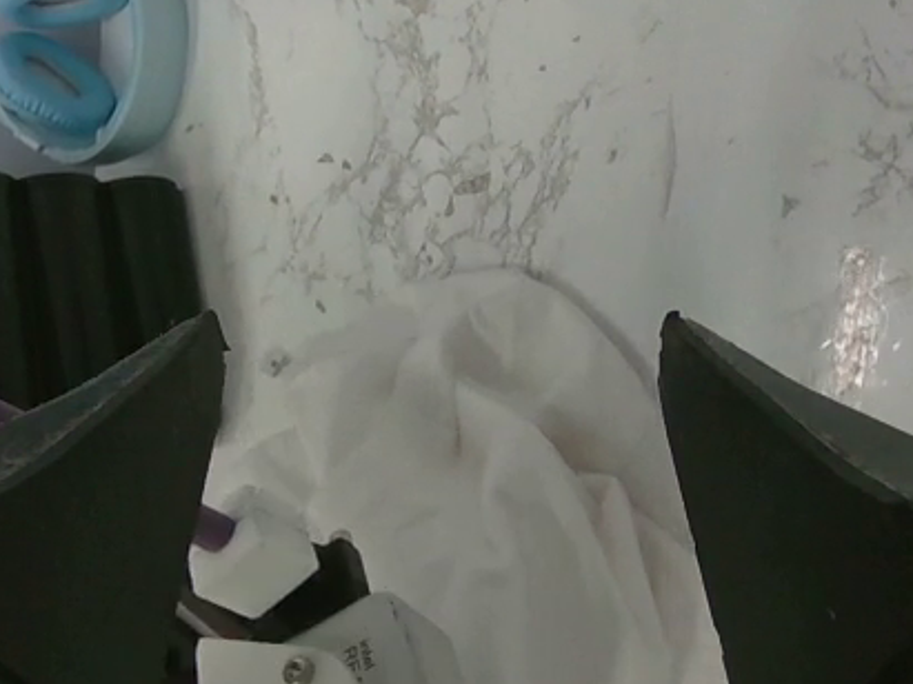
Right or left: which way to slide the gripper toward the cloth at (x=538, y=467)? Answer in JSON.
Answer:
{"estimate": "right"}
How far ahead of your fingertips is the cloth, counting only the way the gripper faces, in cm? Answer in JSON.
Answer:
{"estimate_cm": 7}
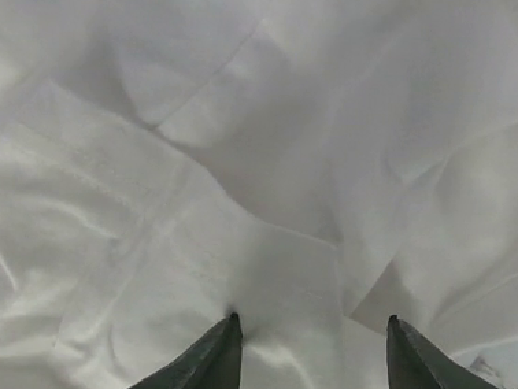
How far ahead of your fingertips is the cloth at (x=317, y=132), counting only the way the gripper faces, in cm? Answer in JSON.
Answer:
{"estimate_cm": 5}
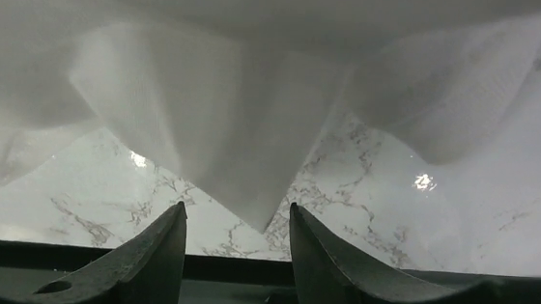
How far ahead of your fingertips is the cloth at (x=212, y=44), counting only the way the gripper faces, in cm? Answer in JSON.
Answer:
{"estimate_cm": 2}
